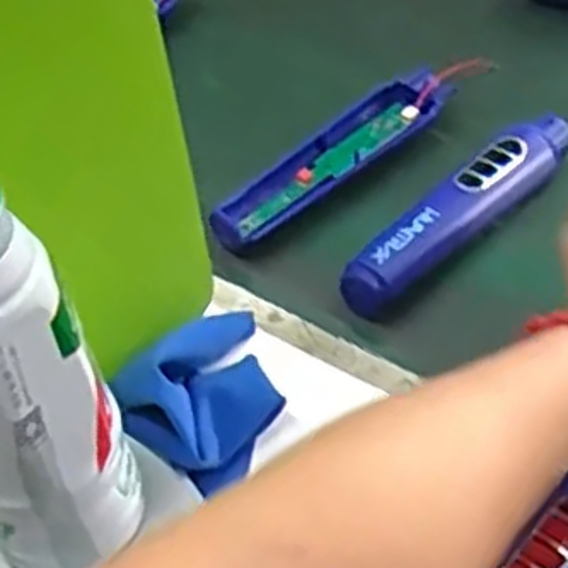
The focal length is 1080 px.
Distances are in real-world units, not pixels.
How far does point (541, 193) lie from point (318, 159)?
0.412 feet

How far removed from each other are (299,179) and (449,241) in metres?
0.095

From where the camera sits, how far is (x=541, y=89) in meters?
0.642

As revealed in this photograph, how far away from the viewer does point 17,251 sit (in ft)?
1.127

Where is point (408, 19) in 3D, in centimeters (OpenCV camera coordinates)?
(9.4, -20.1, 81.7)

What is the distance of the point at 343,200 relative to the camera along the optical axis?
599mm

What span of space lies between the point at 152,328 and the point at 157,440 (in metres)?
0.058

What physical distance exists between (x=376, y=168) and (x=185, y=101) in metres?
0.178

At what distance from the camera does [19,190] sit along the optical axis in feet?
1.402

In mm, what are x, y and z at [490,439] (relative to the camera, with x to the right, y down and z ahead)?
(64, 48, 337)

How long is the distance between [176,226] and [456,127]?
21.8 centimetres

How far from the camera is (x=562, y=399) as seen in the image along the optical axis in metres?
0.361

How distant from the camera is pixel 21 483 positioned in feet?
1.283

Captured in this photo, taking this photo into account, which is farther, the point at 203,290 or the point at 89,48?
the point at 203,290

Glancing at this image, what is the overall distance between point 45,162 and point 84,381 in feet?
0.321

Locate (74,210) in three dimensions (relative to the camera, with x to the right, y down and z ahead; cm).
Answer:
(-8.8, -3.1, 44.8)

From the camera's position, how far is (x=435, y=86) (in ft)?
2.092

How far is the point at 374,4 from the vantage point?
824 mm

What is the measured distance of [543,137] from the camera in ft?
1.992
